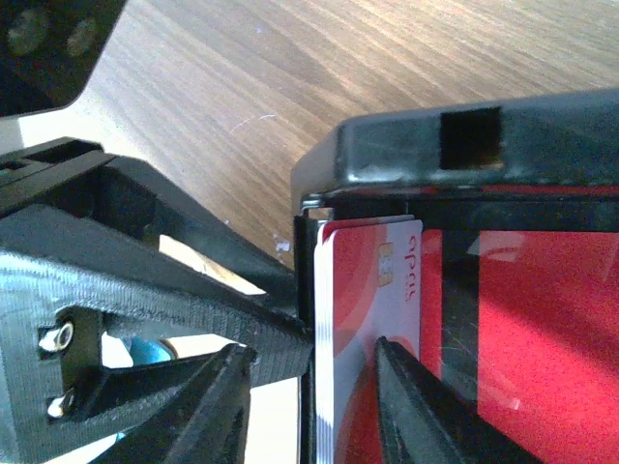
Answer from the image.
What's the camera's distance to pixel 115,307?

Approx. 8cm.

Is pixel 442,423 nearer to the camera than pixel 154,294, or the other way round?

Pixel 442,423.

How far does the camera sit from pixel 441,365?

Approx. 12cm.

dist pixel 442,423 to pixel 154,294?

Approx. 6cm.

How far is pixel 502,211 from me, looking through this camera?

Approx. 11cm.

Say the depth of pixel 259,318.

Approx. 10cm.

